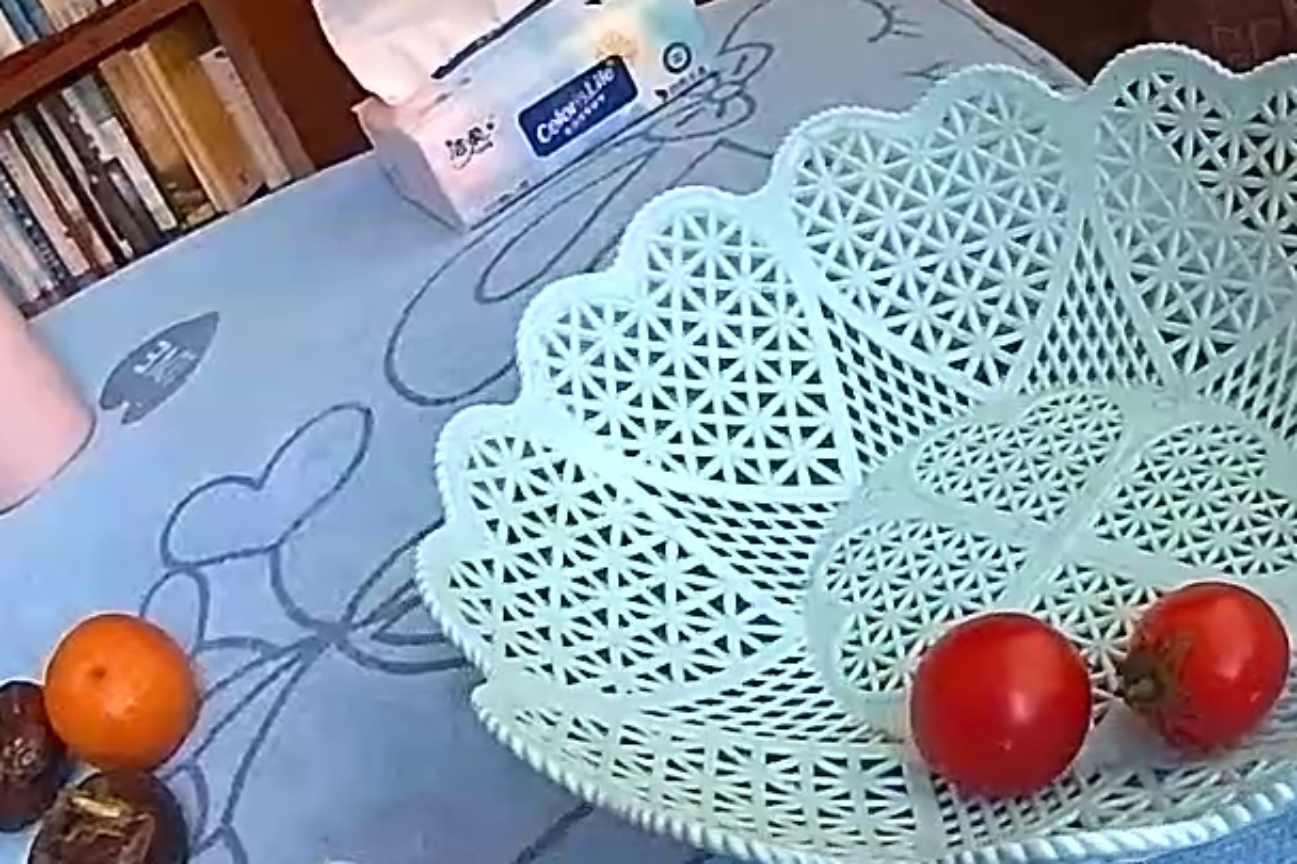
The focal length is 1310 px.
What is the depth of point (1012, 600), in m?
0.241
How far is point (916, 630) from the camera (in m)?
0.245
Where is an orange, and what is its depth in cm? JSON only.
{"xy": [116, 688], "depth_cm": 29.2}
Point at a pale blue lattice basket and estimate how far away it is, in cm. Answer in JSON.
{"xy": [1005, 340], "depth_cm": 29.3}
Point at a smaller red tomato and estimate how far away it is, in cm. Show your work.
Position in the image: (1005, 696)
Edge pixels: (909, 704), (1091, 704)
Apparent span = 1091 − 909 = 182 px
Real span ≈ 2.9 cm
Depth = focal length × real span ÷ apparent span = 1310 × 2.9 ÷ 182 = 20.9 cm
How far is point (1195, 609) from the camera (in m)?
0.194
